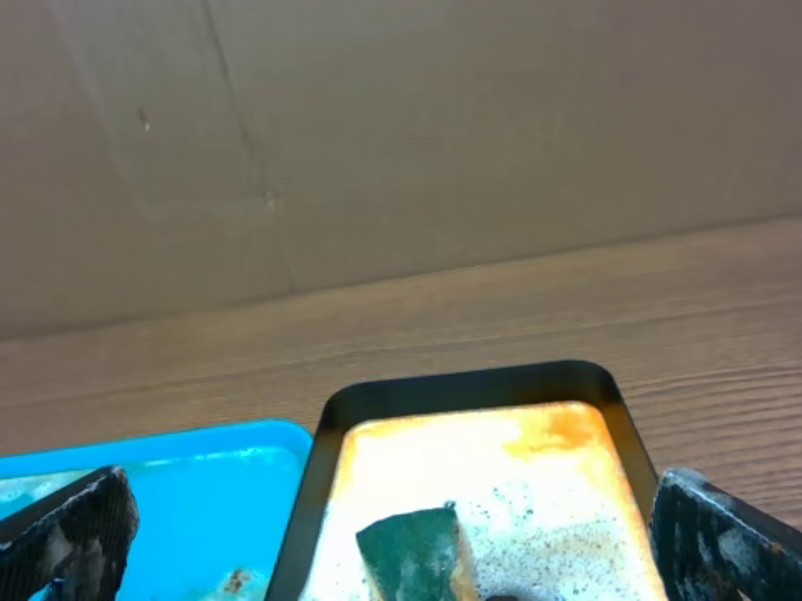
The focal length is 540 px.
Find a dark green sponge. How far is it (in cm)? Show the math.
Pixel: (415, 550)
Endpoints: (367, 570), (466, 551)
Size in pixels = √((466 − 367)² + (570 − 551)²) = 101 px
True size ≈ 4.9 cm
Distance = focal length × true size / size in pixels = 540 × 4.9 / 101 = 26.2 cm
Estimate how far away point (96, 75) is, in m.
0.545
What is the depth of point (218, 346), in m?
0.578
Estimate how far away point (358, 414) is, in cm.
38.2
